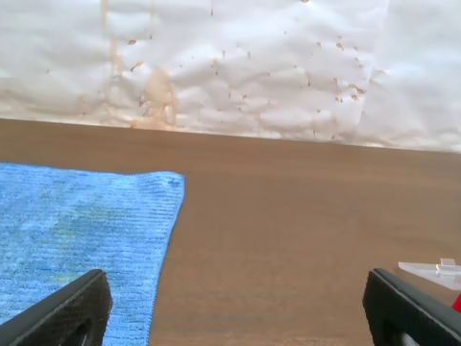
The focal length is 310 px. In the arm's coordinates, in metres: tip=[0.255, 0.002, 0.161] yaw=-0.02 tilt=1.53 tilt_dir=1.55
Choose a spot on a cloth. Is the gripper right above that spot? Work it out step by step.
Cloth: at (36, 241)
Spot straight below the gripper: below the picture
Error right in the picture ≈ -0.202 m
Error up in the picture ≈ 0.169 m
Picture right, in the arm's axes = (cos(yaw), sin(yaw)) = (cos(-0.02), sin(-0.02)) = (1.000, -0.020)
Picture up, in the arm's axes = (-sin(yaw), cos(yaw)) = (0.020, 1.000)
Move = error right * picture right + error up * picture up = -0.202 * (1.000, -0.020) + 0.169 * (0.020, 1.000) = (-0.199, 0.173) m
Target = tip + move = (0.255, 0.002) + (-0.199, 0.173) = (0.056, 0.175) m
Length of the move = sqrt((-0.199)^2 + 0.173^2) = 0.264 m
Lined up (within 0.02 m)? 0.264 >= 0.02, so no
